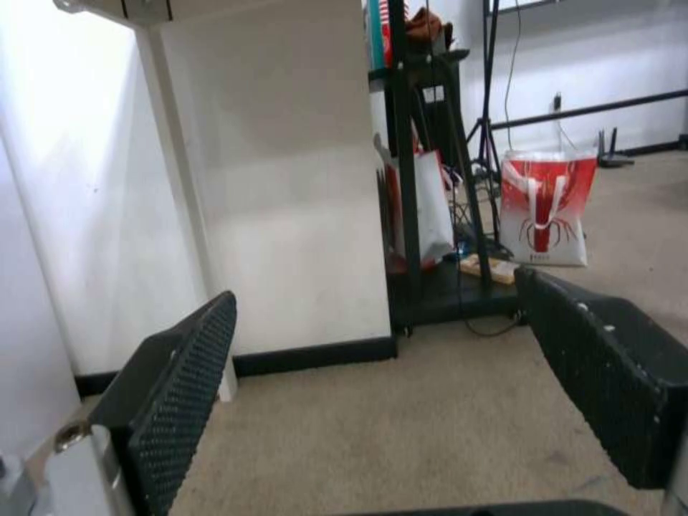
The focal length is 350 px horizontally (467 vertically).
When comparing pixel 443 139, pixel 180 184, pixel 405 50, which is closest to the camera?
pixel 180 184

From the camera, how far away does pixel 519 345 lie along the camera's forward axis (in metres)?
0.92

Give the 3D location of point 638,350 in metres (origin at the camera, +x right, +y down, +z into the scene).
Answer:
(0.067, 0.015, 0.079)

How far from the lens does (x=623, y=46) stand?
2.58 metres

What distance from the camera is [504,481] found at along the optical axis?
0.61 meters

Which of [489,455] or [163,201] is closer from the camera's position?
[489,455]

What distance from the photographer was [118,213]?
3.022ft

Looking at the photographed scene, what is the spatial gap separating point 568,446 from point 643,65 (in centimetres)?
302.8

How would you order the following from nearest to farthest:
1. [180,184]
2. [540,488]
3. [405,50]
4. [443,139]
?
[540,488], [180,184], [405,50], [443,139]

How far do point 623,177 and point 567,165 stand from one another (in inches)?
58.05

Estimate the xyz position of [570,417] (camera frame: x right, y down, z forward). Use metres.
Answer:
(0.457, 0.232, 0.697)

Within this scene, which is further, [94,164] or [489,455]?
[94,164]

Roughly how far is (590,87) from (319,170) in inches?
110.16

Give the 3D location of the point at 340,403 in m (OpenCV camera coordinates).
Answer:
(-0.007, 0.258, 0.855)

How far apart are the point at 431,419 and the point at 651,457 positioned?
731 mm

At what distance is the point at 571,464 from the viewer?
2.009 feet

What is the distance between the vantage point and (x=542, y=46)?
261.6cm

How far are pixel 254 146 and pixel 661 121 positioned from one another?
3296mm

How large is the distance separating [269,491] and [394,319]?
485mm

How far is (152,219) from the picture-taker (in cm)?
92.0

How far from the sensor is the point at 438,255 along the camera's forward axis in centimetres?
115.8

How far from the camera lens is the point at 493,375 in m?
0.84

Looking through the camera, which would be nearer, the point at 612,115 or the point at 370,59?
the point at 370,59
